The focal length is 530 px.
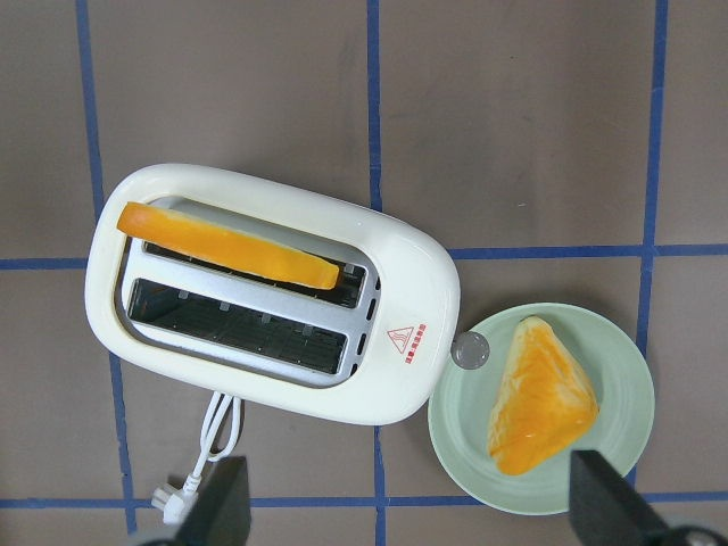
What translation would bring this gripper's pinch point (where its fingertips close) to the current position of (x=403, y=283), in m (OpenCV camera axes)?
(0.008, -0.052, 0.148)

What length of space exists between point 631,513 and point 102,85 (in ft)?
1.606

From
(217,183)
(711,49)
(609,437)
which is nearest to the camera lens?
(217,183)

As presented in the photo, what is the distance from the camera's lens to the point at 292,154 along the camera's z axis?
0.456 meters

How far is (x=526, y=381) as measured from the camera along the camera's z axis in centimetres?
44.1

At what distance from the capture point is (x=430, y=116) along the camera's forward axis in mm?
449

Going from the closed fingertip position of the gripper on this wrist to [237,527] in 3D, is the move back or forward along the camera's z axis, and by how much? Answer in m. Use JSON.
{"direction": "back", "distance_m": 0.028}

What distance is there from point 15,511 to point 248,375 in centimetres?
39.3

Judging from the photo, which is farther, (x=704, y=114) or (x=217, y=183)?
(x=704, y=114)

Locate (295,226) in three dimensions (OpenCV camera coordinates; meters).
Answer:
(-0.044, -0.025, 0.305)

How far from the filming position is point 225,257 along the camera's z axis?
0.750 ft

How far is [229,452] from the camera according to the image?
0.498 metres

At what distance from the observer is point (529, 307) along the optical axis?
1.479ft

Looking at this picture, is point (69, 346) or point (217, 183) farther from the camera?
point (69, 346)

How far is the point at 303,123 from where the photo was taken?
452 mm

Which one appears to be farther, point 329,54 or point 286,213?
point 329,54

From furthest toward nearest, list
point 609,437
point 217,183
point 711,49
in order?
1. point 609,437
2. point 711,49
3. point 217,183

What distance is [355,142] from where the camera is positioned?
454 mm

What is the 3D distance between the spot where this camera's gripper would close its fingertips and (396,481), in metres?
0.374

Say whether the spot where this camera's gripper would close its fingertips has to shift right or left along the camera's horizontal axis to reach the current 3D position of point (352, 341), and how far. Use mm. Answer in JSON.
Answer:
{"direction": "left", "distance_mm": 22}

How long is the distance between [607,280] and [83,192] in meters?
0.473

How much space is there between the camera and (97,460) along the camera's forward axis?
509mm

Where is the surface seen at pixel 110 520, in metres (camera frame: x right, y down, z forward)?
(-0.257, 0.249, 0.518)

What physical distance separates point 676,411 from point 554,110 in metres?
0.299

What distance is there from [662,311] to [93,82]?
1.768 feet

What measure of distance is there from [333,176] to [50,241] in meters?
0.264

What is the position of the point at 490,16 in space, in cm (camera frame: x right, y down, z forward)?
(9.9, -21.0, 43.4)
